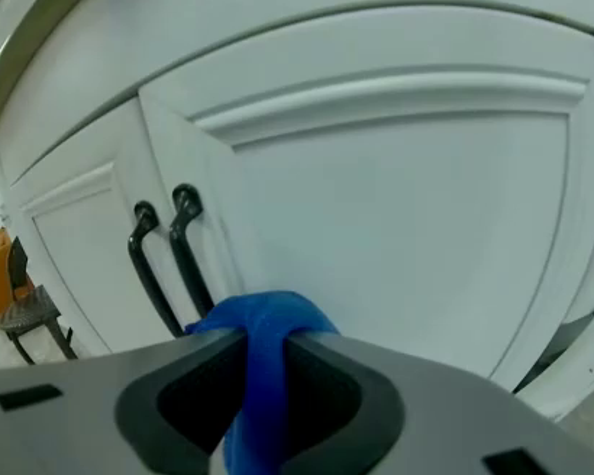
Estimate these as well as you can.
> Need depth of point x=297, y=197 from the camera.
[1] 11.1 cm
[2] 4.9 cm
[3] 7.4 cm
[1] 11.1 cm
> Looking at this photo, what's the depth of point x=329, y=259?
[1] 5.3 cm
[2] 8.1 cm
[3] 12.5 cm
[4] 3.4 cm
[3] 12.5 cm
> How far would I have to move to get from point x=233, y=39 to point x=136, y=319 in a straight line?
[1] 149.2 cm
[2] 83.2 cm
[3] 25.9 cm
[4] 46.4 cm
[3] 25.9 cm
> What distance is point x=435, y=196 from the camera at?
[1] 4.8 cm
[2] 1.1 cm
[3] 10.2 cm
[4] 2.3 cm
[3] 10.2 cm
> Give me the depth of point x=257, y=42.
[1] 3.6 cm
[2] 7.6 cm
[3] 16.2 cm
[2] 7.6 cm
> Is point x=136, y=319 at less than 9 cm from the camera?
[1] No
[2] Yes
[1] No
